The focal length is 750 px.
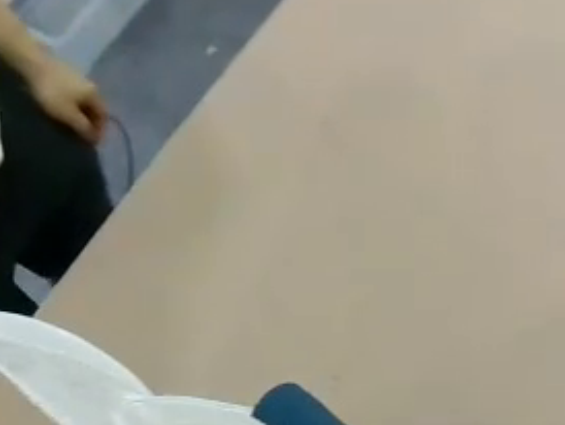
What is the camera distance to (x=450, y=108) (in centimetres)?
54.8

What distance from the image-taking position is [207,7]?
182.5 centimetres

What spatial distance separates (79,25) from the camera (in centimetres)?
163.5

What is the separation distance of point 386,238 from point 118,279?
0.186m

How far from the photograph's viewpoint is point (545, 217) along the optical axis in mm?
504

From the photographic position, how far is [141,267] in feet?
1.670

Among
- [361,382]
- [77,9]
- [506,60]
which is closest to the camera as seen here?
[361,382]

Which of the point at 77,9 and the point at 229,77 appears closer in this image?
the point at 229,77

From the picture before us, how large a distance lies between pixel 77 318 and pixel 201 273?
91 millimetres

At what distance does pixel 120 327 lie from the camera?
1.613 ft

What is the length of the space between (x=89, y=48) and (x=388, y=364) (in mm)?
1430

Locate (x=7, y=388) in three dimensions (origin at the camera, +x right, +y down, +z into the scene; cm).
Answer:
(-18.6, 11.9, 47.4)

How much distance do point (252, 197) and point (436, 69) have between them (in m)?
0.176

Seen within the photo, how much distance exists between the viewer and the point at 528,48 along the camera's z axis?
56.9cm

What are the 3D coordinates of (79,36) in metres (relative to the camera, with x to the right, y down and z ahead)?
(-0.450, -0.415, 1.651)

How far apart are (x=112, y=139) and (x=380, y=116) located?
1.197 m

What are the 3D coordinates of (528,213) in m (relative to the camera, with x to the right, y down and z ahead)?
(0.173, -0.003, 0.507)

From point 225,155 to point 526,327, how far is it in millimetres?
242

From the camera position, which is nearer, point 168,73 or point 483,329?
point 483,329

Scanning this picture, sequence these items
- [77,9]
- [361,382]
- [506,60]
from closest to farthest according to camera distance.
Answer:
[361,382], [506,60], [77,9]

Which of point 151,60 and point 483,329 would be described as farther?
point 151,60

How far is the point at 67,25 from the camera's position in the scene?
1.681m

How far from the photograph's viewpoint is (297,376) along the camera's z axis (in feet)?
1.533
